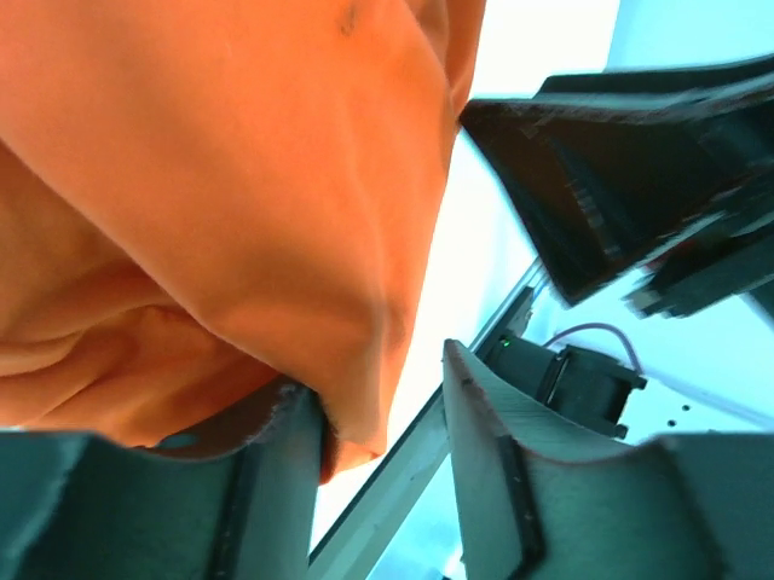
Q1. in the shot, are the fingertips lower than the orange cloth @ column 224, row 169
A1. yes

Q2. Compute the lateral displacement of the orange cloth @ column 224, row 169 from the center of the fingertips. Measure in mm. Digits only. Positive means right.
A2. -32

